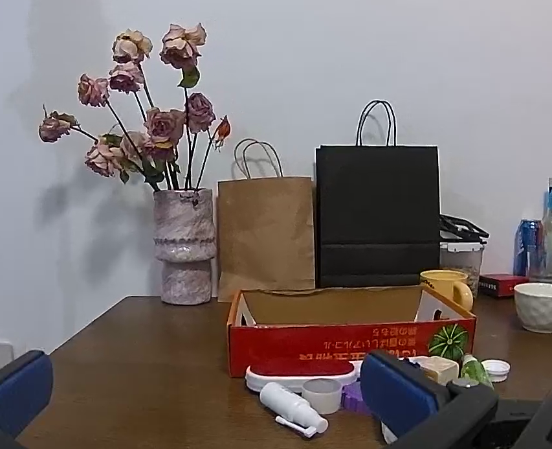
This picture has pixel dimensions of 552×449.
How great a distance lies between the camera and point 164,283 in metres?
1.014

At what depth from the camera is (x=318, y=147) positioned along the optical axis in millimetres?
1080

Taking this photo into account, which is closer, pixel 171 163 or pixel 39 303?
pixel 171 163

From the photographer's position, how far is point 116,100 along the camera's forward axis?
1066mm

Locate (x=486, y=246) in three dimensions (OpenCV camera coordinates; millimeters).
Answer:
(514, 50, 1096)

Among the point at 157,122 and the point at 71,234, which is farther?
the point at 71,234

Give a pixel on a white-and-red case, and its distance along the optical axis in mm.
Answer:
(301, 374), 548 mm

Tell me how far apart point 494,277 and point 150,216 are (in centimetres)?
81.9

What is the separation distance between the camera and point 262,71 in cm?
106.7

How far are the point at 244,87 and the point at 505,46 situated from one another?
660 mm

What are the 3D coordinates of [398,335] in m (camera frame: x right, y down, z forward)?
(0.163, 0.143, 0.607)

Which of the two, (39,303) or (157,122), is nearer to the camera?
(157,122)

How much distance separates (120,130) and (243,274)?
1.444 feet

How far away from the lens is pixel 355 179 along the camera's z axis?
3.214ft

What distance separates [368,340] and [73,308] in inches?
31.81

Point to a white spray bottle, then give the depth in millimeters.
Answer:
(290, 405), 472 millimeters

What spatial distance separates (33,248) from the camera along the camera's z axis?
43.48 inches

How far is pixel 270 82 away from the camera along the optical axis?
1068mm

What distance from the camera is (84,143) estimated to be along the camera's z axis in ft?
3.555
